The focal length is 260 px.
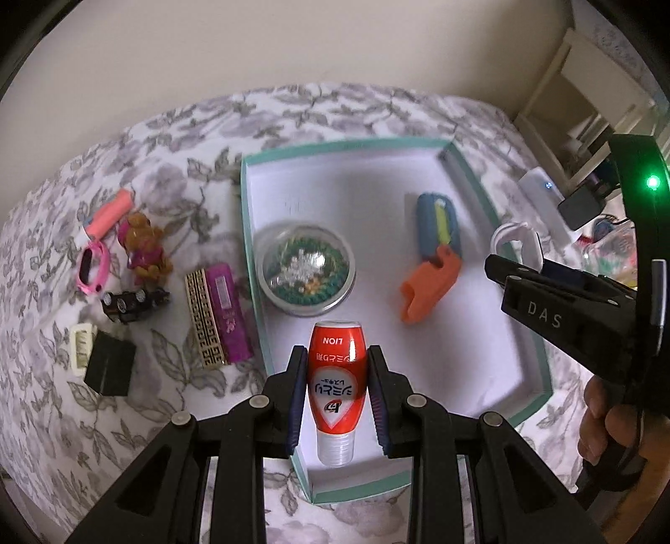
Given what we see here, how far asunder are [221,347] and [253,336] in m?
0.027

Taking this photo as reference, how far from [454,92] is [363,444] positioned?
558mm

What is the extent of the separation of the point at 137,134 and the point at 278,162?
28.7cm

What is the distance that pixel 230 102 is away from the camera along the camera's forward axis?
282 millimetres

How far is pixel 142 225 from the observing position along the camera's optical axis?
186 millimetres

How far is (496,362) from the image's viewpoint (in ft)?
0.644

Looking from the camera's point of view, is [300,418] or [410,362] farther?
[410,362]

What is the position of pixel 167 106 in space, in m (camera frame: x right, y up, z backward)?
(-0.275, 0.300, -0.277)

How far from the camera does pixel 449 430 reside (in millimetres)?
65

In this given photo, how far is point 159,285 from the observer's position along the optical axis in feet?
0.641

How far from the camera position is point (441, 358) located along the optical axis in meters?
0.195

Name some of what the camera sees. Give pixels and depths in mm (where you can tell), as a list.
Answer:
- black box (110, 368)
- small figurine (145, 247): 184 mm
- pink watch (93, 268)
- snowflake ornament (305, 268): 181 mm
- pink tube (111, 214)

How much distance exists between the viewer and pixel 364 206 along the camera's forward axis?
0.763 ft

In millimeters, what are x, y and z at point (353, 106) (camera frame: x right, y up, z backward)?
(26, 250, -289)

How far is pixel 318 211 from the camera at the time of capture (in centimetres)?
22.7

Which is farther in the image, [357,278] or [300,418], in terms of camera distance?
[357,278]

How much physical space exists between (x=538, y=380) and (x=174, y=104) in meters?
0.614

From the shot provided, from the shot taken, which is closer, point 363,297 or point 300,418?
point 300,418
